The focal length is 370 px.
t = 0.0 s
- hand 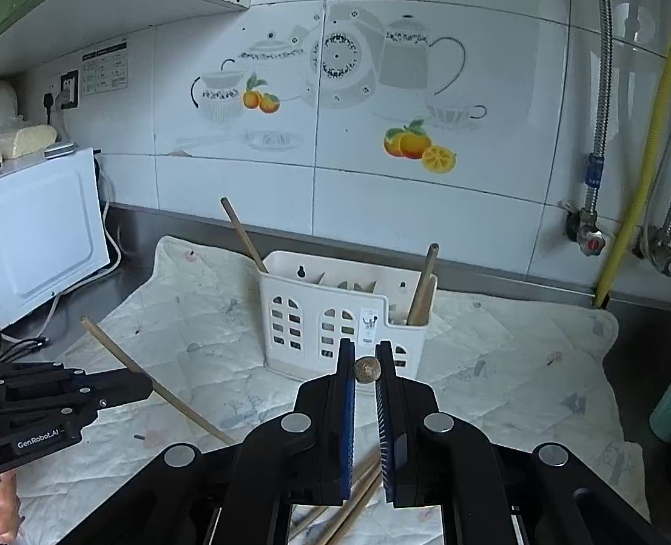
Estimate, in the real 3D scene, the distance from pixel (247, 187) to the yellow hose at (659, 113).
Around 60.4 centimeters

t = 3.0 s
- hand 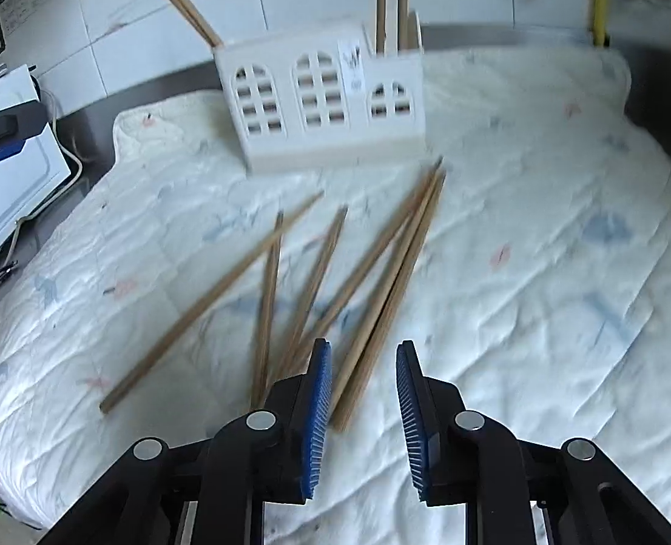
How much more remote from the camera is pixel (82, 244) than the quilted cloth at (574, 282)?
Around 15.6 centimeters

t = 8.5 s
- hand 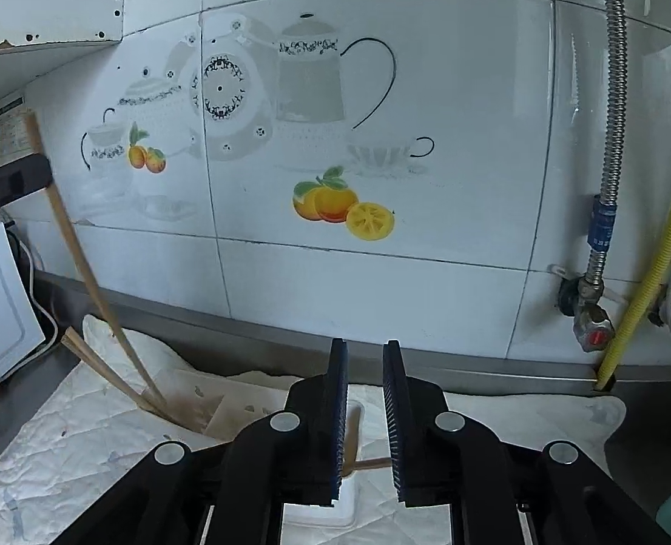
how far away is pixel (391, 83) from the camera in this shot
Around 28.4 centimeters

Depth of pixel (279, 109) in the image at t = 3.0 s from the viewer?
Around 32.6 centimeters

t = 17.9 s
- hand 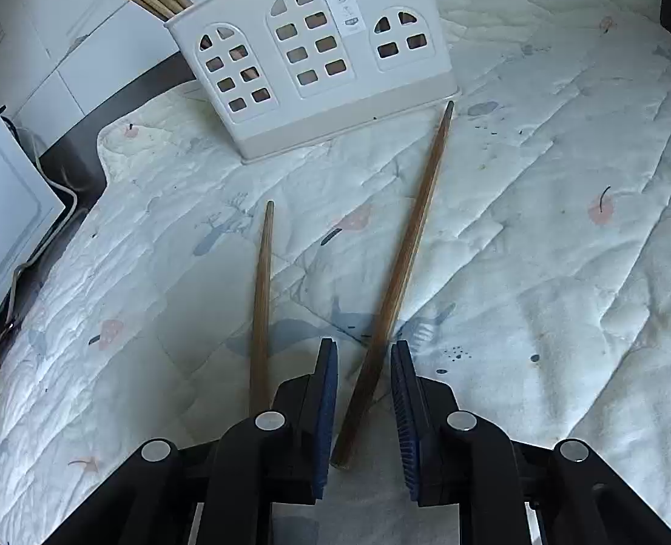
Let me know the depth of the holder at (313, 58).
Around 23.4 centimeters

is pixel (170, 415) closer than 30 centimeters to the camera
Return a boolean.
True

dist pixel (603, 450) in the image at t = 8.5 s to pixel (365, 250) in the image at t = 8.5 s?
Around 39.7 centimeters

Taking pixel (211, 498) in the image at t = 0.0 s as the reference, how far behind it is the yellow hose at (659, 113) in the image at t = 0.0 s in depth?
Around 21.6 centimeters

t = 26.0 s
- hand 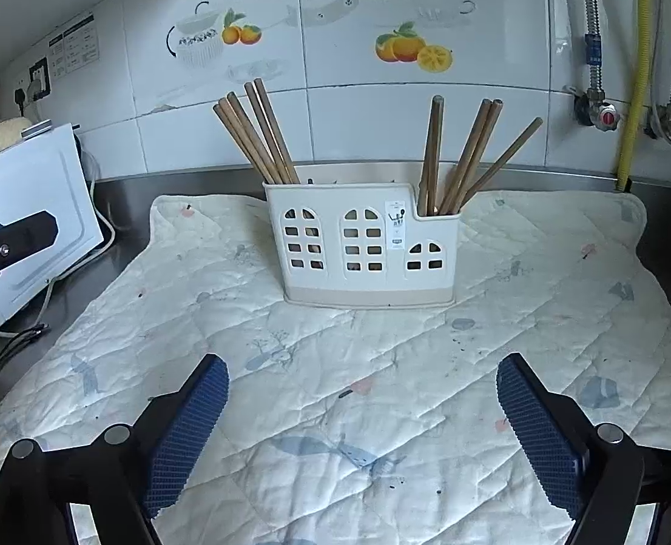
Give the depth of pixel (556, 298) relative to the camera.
Around 37.7 centimeters

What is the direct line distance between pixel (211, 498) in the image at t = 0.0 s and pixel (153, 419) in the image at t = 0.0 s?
Around 37.6 centimeters

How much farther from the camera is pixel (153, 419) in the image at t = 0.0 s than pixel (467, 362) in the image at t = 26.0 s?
5.0 centimeters

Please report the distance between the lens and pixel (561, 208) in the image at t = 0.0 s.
Around 43.7 centimeters

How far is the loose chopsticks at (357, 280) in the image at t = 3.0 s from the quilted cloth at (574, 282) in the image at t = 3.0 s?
Around 13.9 centimeters

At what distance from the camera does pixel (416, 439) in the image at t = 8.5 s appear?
Around 7.9 centimeters

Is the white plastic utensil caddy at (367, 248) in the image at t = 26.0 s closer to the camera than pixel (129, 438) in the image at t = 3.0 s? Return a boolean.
False

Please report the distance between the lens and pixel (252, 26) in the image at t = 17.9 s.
Around 21.5 centimeters

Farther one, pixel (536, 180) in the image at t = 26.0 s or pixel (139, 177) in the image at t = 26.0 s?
Pixel (139, 177) in the image at t = 26.0 s

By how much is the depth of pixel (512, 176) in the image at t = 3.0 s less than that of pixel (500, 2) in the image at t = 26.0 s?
4.5 centimeters

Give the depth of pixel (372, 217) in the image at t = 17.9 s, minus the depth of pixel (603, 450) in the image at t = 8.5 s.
-15.1 centimeters

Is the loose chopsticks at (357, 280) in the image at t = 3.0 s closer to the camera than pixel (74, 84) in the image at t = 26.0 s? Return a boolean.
True

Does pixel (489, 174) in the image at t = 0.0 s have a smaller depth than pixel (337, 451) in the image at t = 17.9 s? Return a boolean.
False

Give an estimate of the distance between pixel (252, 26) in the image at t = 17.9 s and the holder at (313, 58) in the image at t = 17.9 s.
Around 5.1 centimeters

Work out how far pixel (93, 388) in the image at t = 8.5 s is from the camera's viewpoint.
Around 47.2 centimeters

